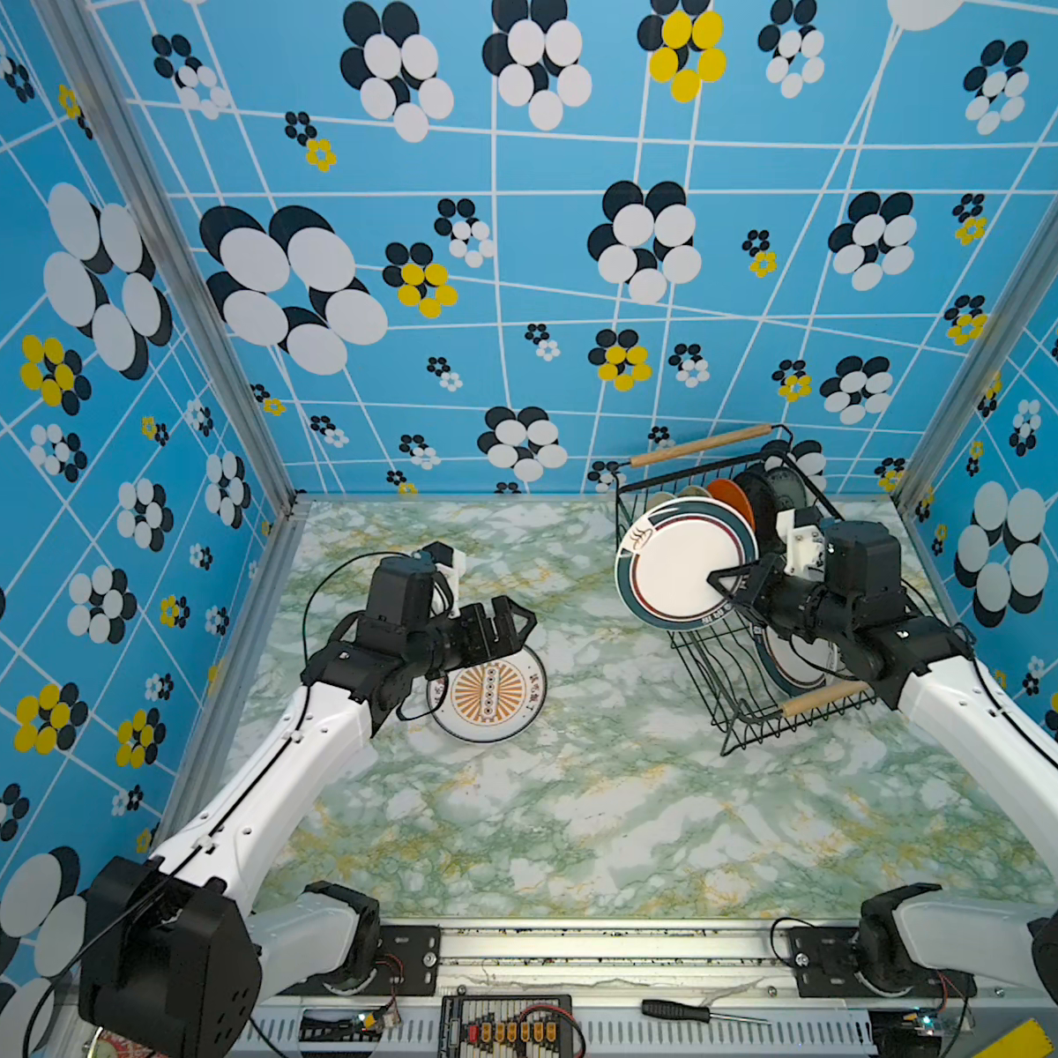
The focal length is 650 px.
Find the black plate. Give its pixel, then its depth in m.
(756, 485), 1.039 m
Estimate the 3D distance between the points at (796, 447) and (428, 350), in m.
0.671
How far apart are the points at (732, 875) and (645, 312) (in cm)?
79.4
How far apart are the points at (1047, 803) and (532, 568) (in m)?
0.790
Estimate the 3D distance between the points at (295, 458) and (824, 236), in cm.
94.0
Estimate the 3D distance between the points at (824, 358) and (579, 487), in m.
0.477
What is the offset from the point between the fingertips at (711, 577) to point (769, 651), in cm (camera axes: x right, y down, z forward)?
13.5, 12.0, 19.1
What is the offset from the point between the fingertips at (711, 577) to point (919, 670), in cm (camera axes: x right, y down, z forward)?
11.4, 6.9, -25.4
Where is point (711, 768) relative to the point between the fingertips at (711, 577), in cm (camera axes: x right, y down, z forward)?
2.6, 26.9, 10.4
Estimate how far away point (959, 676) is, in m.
0.535
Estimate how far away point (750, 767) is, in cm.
90.3
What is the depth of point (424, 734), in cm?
93.3
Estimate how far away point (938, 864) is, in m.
0.820
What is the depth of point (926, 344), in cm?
102.0
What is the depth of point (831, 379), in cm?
107.3
